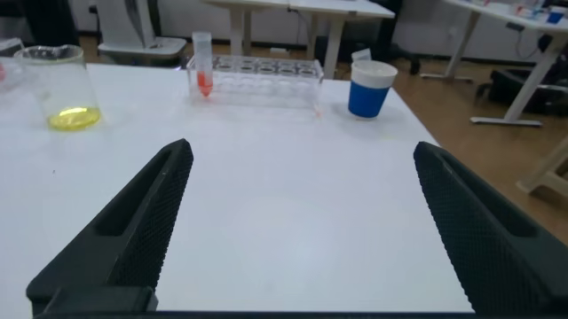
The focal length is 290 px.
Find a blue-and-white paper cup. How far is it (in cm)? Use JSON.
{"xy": [374, 79], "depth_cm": 48.0}
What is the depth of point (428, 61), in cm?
338.4
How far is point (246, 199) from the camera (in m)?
0.35
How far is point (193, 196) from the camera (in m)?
0.35
